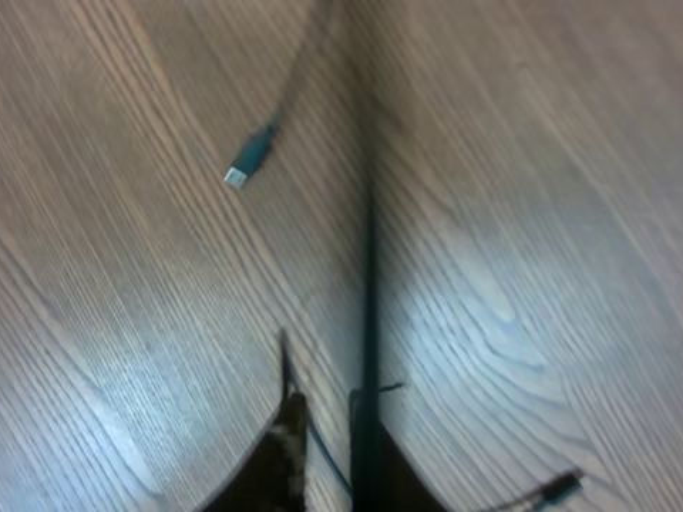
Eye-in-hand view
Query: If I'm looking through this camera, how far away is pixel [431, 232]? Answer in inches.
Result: 12 inches, roughly.
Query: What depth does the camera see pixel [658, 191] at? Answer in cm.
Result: Roughly 30 centimetres from the viewpoint.
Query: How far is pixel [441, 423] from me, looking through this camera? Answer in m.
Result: That's 0.32 metres.
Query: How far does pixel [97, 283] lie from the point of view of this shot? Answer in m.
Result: It's about 0.33 metres away.
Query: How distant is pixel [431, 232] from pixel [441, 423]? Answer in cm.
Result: Roughly 13 centimetres in a straight line.
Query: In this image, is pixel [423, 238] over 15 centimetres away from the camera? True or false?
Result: True
